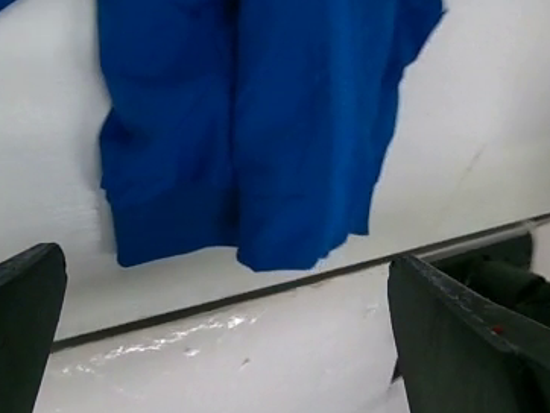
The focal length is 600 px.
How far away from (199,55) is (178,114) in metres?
0.03

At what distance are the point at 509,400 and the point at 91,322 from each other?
12.23 inches

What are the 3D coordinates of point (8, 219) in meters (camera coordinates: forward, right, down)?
(0.310, -0.141, 0.007)

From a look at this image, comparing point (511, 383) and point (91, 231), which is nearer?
point (511, 383)

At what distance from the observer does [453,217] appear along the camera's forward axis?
0.56 meters

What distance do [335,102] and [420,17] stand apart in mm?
133

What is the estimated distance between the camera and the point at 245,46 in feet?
1.01

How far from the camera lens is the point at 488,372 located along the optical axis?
0.09m

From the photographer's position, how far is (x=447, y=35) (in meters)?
0.50

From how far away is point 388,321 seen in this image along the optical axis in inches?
20.75

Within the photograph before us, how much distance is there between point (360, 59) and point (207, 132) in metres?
0.10

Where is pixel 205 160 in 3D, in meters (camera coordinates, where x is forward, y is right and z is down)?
(0.329, -0.038, -0.026)

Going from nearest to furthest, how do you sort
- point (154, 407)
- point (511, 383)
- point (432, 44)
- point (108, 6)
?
point (511, 383) < point (108, 6) < point (154, 407) < point (432, 44)

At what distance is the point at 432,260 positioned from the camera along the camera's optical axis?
54.4 centimetres

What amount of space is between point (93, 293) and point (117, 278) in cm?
1.7

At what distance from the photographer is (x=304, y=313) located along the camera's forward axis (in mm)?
460

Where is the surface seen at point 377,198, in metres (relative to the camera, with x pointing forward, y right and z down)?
(0.488, 0.083, -0.007)

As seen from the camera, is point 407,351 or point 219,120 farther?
point 219,120

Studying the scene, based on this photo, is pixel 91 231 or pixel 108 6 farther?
pixel 91 231

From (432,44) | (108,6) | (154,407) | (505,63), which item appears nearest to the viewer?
(108,6)

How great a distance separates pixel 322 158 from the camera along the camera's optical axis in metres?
0.32

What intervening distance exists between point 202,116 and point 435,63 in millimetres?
258

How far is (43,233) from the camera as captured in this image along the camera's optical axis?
0.32m
